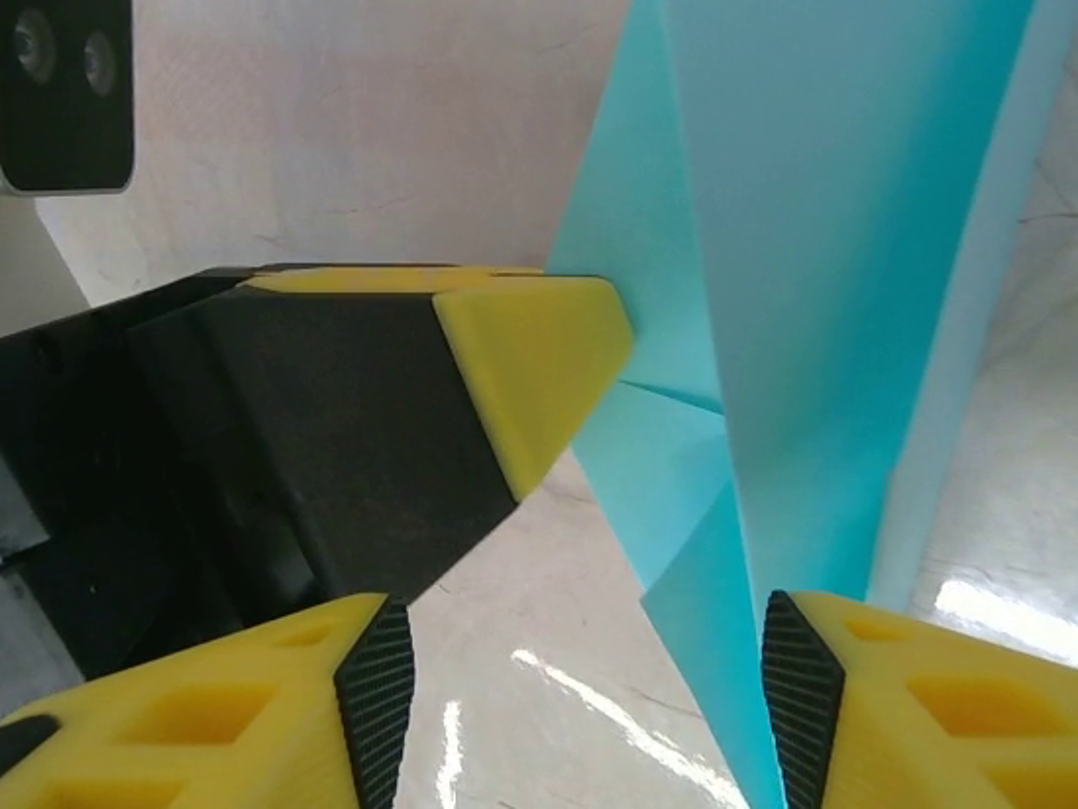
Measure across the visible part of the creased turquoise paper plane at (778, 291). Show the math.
Real span ≈ 8.0 cm
Opposite edges: (561, 228), (978, 349)
Span in pixels = √((978 - 561)² + (349 - 228)²) = 434 px
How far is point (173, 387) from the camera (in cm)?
11.4
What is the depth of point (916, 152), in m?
0.12
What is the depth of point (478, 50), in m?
0.18
